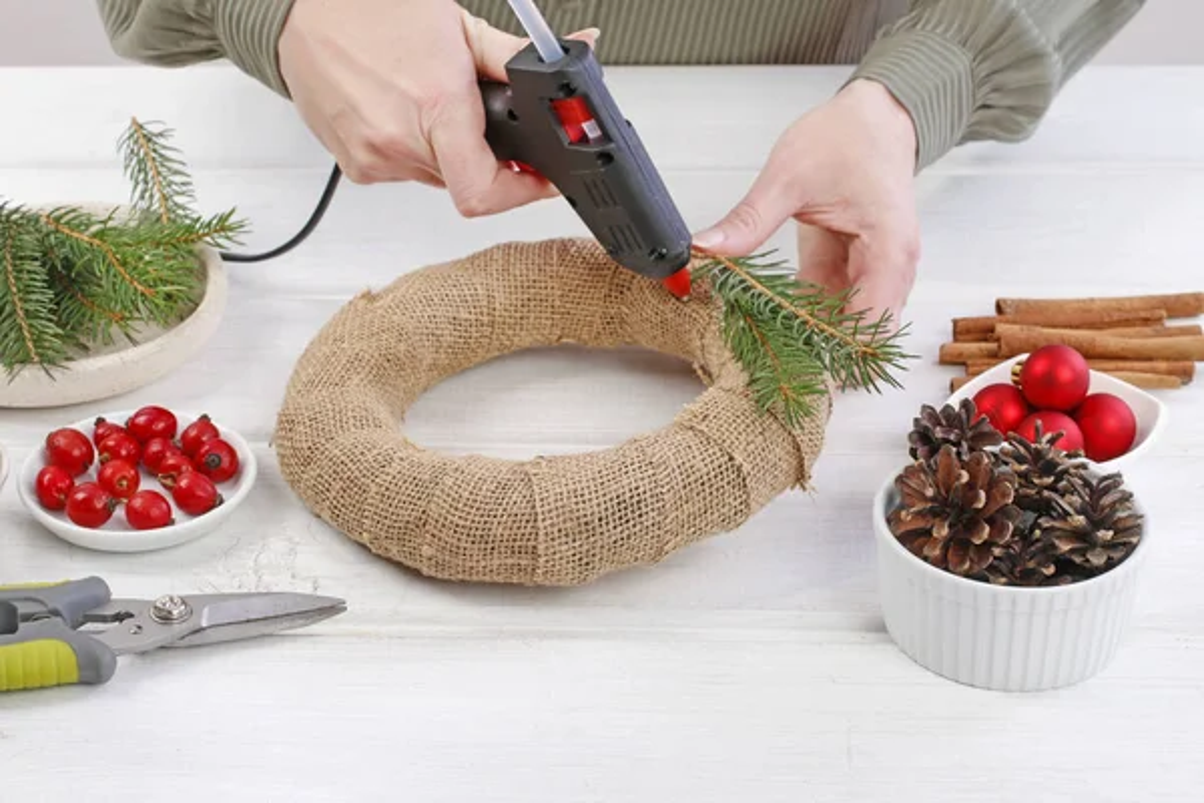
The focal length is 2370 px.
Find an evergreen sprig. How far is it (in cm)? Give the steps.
Location: (797, 334)
Edge pixels: (691, 272), (897, 386)
Size in pixels = √((897 - 691)² + (386 - 272)²) = 235 px
Physical size ≈ 10.6 cm
Depth = focal length · physical size / size in pixels = 2370 · 10.6 / 235 = 106.9 cm
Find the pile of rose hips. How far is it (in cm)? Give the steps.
Location: (127, 466)
Edge pixels: (37, 480), (237, 458)
Size in pixels = √((237 - 37)² + (480 - 458)²) = 201 px
Physical size ≈ 9.2 cm
Depth = focal length · physical size / size in pixels = 2370 · 9.2 / 201 = 108.5 cm
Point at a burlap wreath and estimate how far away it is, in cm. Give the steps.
Location: (528, 492)
Edge pixels: (283, 408), (821, 444)
Size in pixels = √((821 - 283)² + (444 - 408)²) = 539 px
Physical size ≈ 23.8 cm
Depth = focal length · physical size / size in pixels = 2370 · 23.8 / 539 = 104.6 cm
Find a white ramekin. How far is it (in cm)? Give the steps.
Location: (1002, 617)
Edge pixels: (879, 599), (1122, 635)
Size in pixels = √((1122 - 879)² + (635 - 599)²) = 246 px
Physical size ≈ 10.0 cm
Depth = focal length · physical size / size in pixels = 2370 · 10.0 / 246 = 96.3 cm
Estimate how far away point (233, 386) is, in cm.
118.0
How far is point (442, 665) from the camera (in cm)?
98.6
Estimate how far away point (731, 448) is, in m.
1.036
